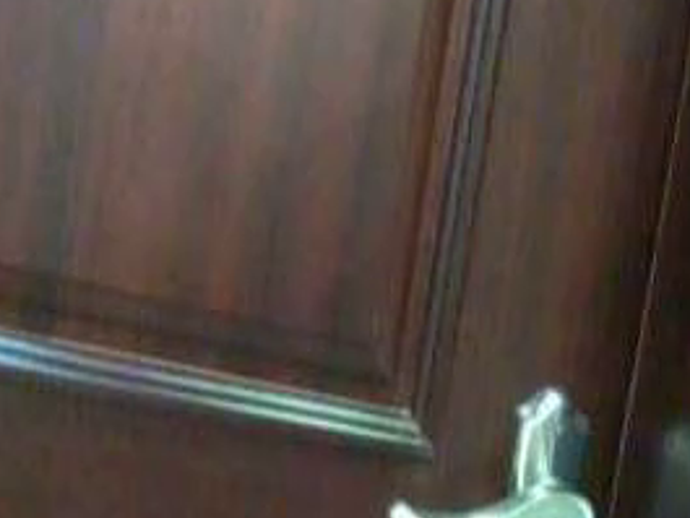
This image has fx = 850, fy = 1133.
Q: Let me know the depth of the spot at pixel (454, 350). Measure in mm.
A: 507 millimetres
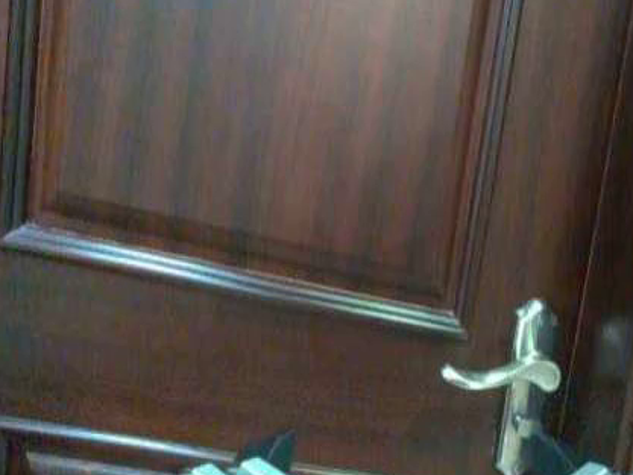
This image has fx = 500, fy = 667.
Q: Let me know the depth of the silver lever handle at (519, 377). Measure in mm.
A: 452 millimetres
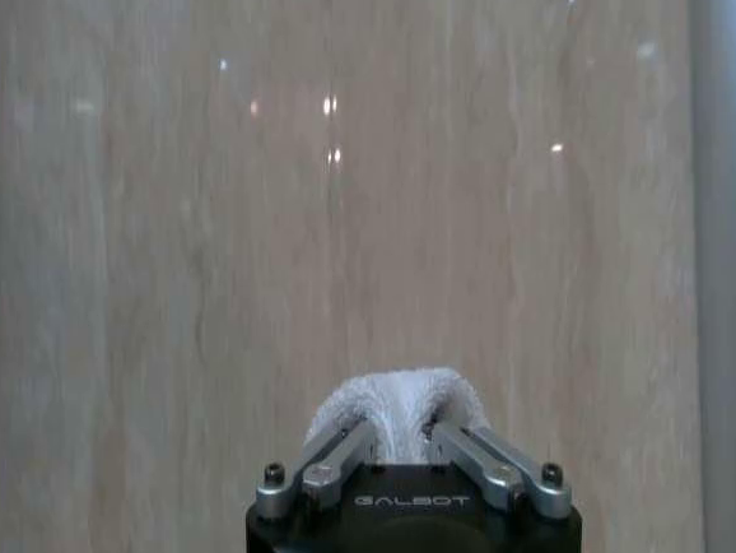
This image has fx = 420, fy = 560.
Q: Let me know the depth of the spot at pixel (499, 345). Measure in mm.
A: 268 millimetres
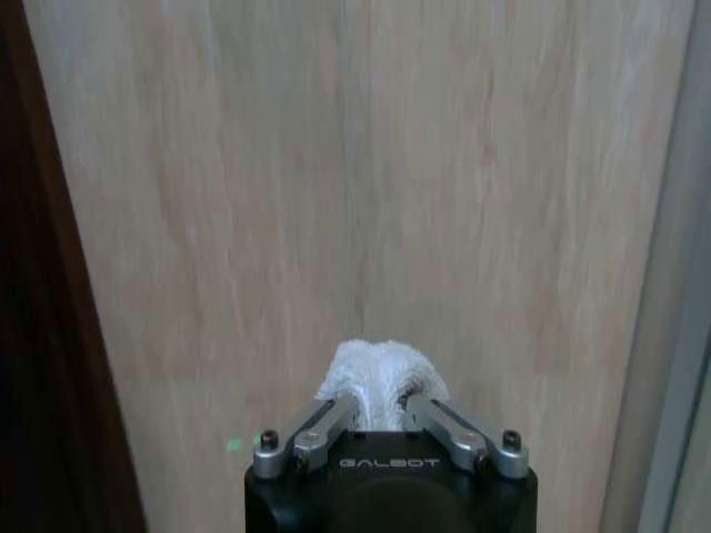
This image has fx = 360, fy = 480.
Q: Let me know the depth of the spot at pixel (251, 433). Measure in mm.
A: 387 millimetres
